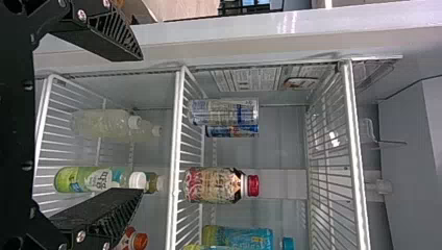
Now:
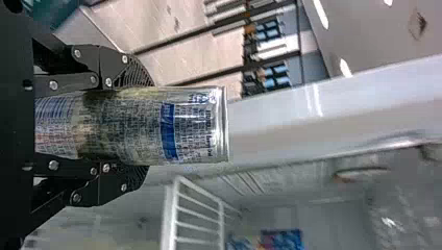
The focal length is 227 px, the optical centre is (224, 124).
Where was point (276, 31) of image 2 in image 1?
out of view
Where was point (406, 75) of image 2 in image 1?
[333, 16]
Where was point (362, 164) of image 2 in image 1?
[303, 74]
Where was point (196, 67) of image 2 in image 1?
out of view
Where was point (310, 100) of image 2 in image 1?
[278, 23]
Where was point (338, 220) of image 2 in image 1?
[283, 118]
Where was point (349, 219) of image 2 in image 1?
[291, 118]
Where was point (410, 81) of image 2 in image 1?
[334, 20]
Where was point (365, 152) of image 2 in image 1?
[306, 63]
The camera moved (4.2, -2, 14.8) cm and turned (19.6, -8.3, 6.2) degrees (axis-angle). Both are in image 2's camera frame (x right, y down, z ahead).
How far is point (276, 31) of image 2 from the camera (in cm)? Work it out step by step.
Match in image 1: out of view, so can't triangulate
Estimated depth ≈ 534.1 cm
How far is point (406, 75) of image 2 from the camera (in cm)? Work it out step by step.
Match in image 1: (333, 16)
Lens distortion: small
Corrected for the turn = (333, 16) rotated by (-19.6, 8.3, -6.2) degrees = (354, 84)
Disparity in x = 354 - 406 = -52 px
Pixels from centre = 354 - 224 = 130 px
Depth = (focal length * move right - pixels from centre * move ahead) / disparity = (227 * 4.2 - 130 * 14.8) / (-52) = (953.4 - 1924) / (-52) = -970.6 / (-52) = 18.7 cm
